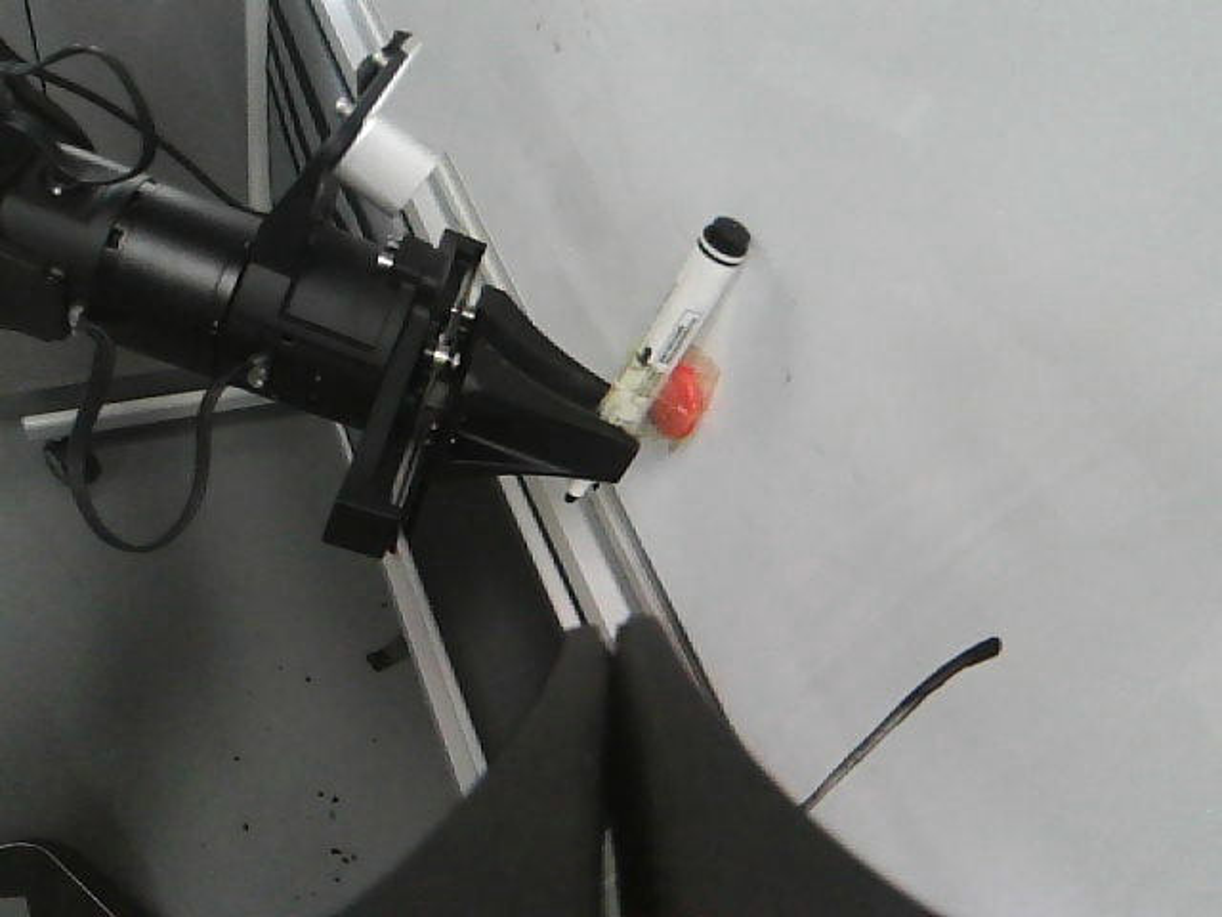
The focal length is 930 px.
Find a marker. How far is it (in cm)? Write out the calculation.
Location: (718, 253)
Edge pixels: (617, 425), (738, 223)
Size in pixels = sqrt((738 - 617)^2 + (425 - 223)^2) = 235 px
Actual size ≈ 8.1 cm
Depth = focal length * actual size / size in pixels = 930 * 8.1 / 235 = 32.1 cm
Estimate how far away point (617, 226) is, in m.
0.353
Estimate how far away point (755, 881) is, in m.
0.063
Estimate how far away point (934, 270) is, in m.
0.224
